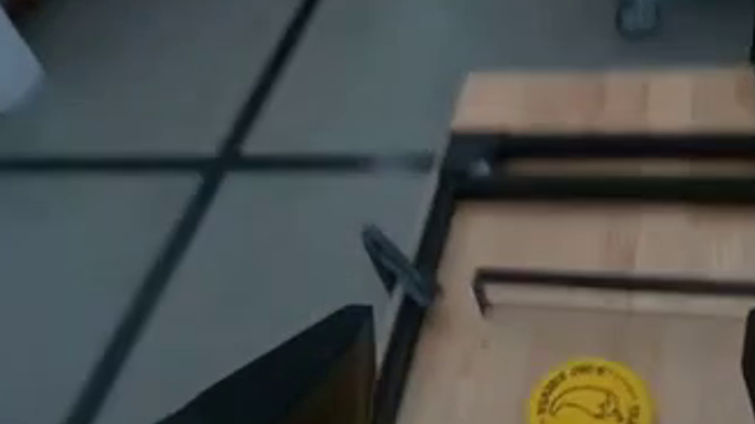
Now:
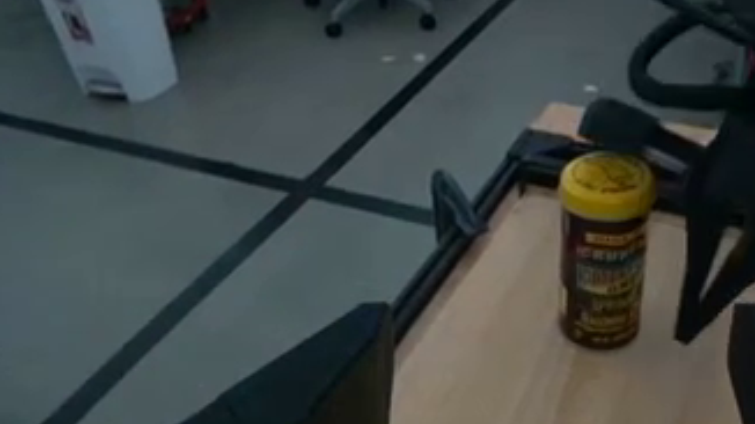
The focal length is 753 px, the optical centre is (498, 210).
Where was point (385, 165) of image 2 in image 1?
[299, 116]
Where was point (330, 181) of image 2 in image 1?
[244, 147]
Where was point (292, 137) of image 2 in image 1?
[189, 106]
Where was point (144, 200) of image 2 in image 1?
[51, 221]
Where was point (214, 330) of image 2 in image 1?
[171, 349]
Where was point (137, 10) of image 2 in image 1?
out of view
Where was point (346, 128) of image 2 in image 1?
[244, 81]
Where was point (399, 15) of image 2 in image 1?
out of view
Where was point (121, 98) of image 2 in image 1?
out of view
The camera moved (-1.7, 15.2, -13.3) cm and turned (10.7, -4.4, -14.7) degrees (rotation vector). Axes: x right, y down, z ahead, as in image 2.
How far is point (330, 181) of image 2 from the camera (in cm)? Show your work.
Same point in image 1: (244, 147)
Lens distortion: small
Without the rotation = (244, 147) rotated by (-10.7, 4.4, 14.7) degrees = (313, 233)
Disparity in y = 233 − 181 = 52 px
Pixels from centre = 233 − 210 = 23 px
Depth = (focal length × move down − pixels from centre × move ahead) / disparity = (753 × 15.2 − 23 × (-13.3)) / 52 = (11445.6 − (-305.9)) / 52 = 11751.5 / 52 = 226.0 cm
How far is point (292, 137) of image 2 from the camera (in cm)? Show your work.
Same point in image 1: (189, 106)
Lens distortion: small
Without the rotation = (189, 106) rotated by (-10.7, 4.4, 14.7) degrees = (276, 182)
Disparity in y = 182 − 137 = 45 px
Pixels from centre = 182 − 210 = -28 px
Depth = (focal length × move down − pixels from centre × move ahead) / disparity = (753 × 15.2 − (-28) × (-13.3)) / 45 = (11445.6 − 372.4) / 45 = 11073.2 / 45 = 246.1 cm
